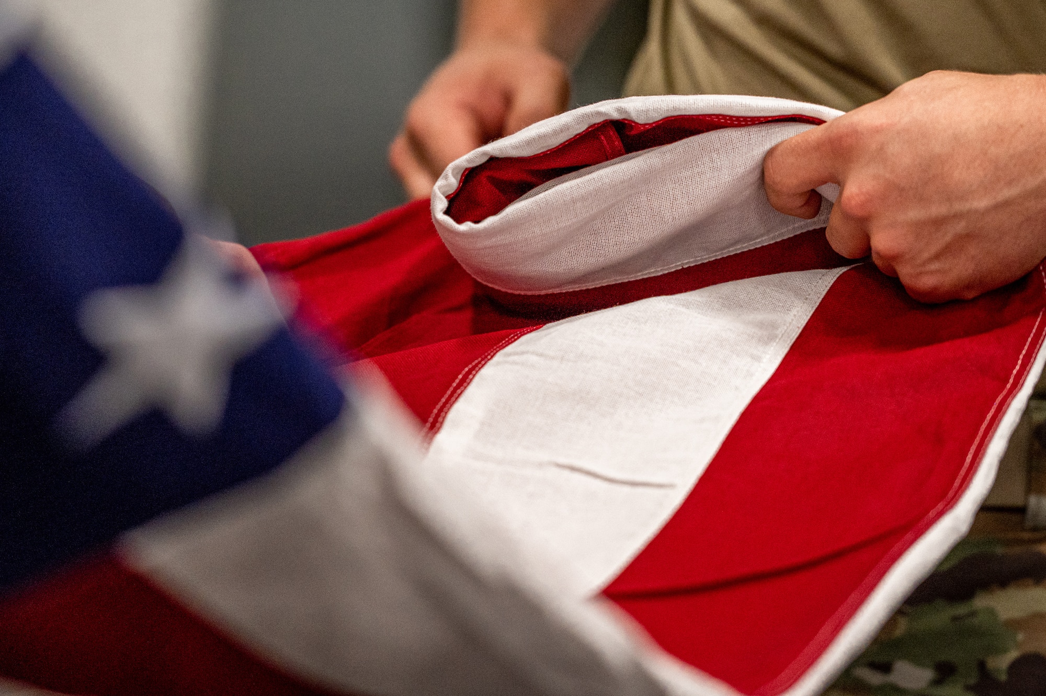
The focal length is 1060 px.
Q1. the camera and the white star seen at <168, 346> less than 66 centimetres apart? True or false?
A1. true

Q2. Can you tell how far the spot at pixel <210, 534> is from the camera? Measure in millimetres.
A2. Depth: 311 millimetres.

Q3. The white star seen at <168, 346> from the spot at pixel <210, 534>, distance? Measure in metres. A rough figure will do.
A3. Roughly 0.06 metres.

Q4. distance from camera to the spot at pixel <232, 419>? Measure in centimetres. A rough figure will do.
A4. Close to 30 centimetres.

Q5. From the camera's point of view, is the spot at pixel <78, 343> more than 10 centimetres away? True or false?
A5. true

